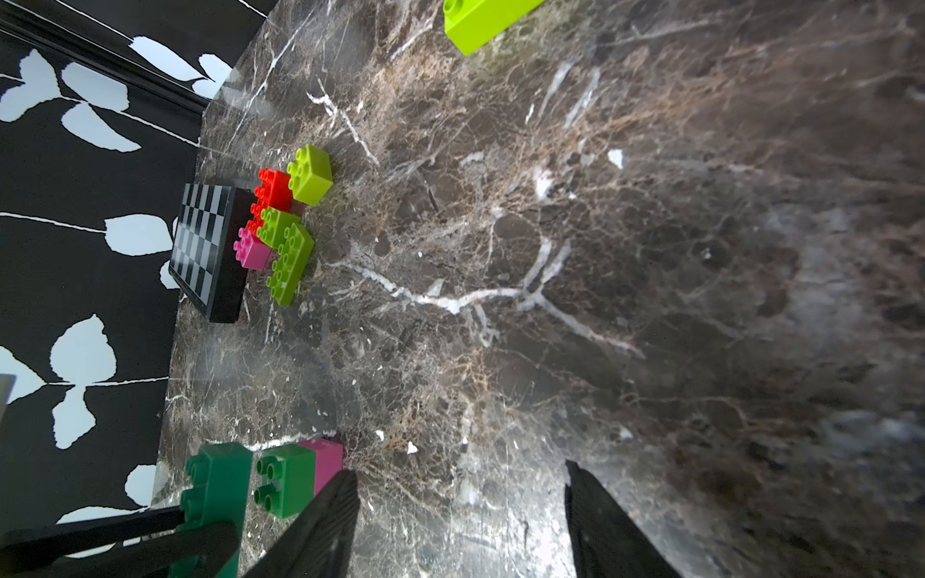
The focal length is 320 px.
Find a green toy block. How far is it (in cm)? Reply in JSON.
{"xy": [310, 171], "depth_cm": 25.8}
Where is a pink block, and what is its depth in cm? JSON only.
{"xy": [252, 249], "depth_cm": 32.8}
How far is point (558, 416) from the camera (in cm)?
13.0
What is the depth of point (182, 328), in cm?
55.0
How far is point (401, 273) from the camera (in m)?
0.202
